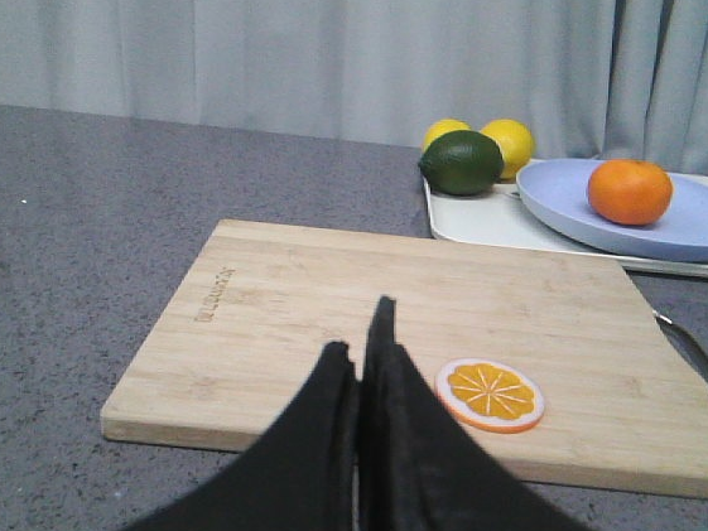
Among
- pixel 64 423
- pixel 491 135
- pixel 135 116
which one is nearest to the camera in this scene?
pixel 64 423

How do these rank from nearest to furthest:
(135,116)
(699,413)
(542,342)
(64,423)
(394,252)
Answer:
(64,423) → (699,413) → (542,342) → (394,252) → (135,116)

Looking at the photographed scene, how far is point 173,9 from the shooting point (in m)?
0.74

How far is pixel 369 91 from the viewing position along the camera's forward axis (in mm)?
779

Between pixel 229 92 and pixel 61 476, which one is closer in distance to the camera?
pixel 61 476

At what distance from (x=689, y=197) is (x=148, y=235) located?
542mm

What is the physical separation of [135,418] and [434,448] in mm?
254

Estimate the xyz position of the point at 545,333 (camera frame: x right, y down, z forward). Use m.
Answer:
(0.123, 0.044, 0.397)

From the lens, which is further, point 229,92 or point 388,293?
point 229,92

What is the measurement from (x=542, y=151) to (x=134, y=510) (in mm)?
681

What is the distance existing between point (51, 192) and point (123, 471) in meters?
0.36

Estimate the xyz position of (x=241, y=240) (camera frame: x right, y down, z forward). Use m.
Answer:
(-0.086, -0.020, 0.478)

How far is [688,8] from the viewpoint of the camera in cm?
70.3

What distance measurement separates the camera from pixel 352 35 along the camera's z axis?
0.75 metres

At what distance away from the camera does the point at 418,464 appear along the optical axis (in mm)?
77

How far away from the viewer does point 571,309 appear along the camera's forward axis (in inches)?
16.84

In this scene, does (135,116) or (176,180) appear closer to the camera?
(176,180)

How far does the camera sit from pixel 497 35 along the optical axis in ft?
2.42

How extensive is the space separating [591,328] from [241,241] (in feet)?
0.85

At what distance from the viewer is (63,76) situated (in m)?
0.79

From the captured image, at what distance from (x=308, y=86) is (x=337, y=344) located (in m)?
0.70

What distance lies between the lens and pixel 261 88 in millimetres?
780

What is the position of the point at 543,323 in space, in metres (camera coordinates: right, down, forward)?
(0.125, 0.038, 0.408)
